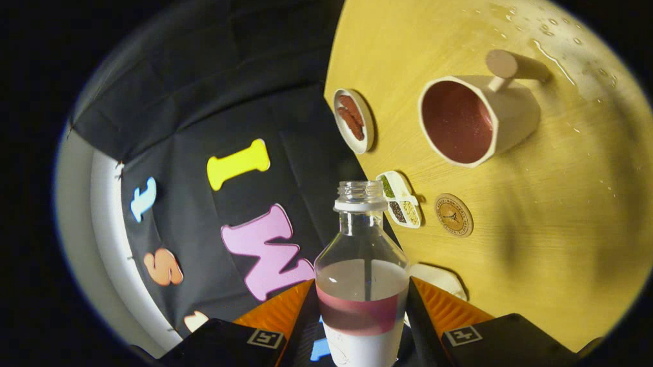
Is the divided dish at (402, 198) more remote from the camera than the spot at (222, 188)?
Nope.
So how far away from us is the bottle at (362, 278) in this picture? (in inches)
4.0 in.
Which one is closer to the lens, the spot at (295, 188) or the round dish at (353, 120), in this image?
The round dish at (353, 120).
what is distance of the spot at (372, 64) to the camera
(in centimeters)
40.1 cm.
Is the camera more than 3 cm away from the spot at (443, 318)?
Yep.
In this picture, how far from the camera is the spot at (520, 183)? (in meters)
0.187 m.
